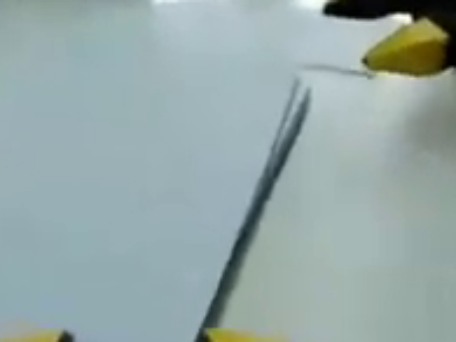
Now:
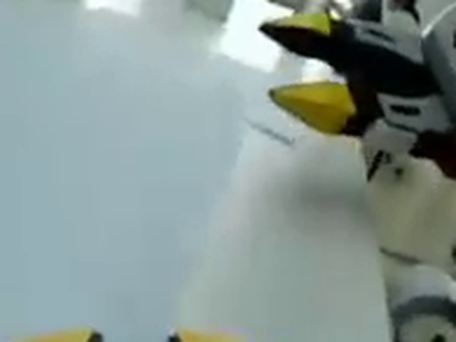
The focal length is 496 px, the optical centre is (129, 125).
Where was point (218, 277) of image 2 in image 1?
[293, 250]
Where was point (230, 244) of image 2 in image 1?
[306, 210]
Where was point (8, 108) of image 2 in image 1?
[61, 136]
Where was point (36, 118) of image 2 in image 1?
[89, 137]
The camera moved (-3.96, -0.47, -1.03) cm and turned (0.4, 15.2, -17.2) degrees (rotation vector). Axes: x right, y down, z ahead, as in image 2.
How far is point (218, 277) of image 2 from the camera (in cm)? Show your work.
Match in image 1: (293, 250)
Lens distortion: too large to triangulate
Depth ≈ 19.7 cm
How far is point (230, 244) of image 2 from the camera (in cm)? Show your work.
Match in image 1: (306, 210)
Lens distortion: too large to triangulate
Depth ≈ 22.3 cm
